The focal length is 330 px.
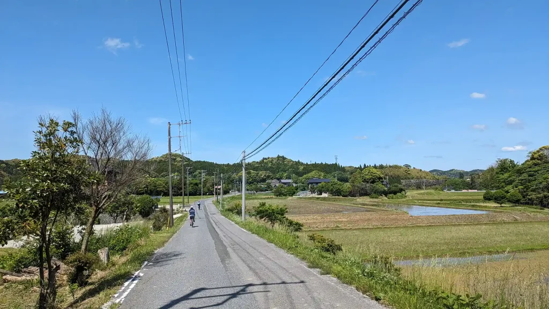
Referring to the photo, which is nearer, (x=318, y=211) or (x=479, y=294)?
(x=479, y=294)

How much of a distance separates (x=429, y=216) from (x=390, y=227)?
10.6 metres

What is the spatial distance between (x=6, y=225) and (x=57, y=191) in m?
0.95

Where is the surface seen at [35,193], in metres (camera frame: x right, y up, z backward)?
(-4.48, -0.73, -6.27)

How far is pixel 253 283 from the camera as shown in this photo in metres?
8.31

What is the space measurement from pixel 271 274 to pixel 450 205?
2645 inches

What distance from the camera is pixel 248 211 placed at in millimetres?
48688

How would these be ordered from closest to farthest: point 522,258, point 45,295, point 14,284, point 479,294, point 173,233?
point 479,294, point 45,295, point 14,284, point 522,258, point 173,233

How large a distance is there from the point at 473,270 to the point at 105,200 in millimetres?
12172

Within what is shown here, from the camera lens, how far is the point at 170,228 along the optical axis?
2795 centimetres

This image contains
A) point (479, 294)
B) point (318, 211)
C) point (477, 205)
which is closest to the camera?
point (479, 294)

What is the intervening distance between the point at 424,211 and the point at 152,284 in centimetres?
5689

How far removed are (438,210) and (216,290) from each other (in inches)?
2324

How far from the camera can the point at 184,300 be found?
7.04 metres

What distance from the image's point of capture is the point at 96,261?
11.2 m

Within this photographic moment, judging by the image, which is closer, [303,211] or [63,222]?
[63,222]

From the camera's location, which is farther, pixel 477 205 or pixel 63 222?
pixel 477 205

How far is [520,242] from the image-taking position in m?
23.3

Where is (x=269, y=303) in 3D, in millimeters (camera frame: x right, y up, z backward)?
(-90, -2951, -6613)

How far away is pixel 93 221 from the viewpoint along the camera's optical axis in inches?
472

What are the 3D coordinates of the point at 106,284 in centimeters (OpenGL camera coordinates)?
(-437, -339, -873)

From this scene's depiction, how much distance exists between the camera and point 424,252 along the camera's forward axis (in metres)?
19.6

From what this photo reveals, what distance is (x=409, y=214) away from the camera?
1849 inches
